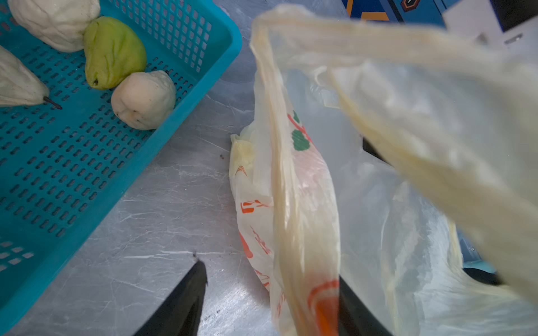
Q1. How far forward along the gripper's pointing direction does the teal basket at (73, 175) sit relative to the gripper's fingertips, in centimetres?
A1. 13.7

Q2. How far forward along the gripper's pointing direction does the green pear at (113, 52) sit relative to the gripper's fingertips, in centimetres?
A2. 19.2

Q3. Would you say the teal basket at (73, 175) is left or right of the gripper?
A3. left

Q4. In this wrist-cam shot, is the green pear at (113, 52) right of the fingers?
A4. nope

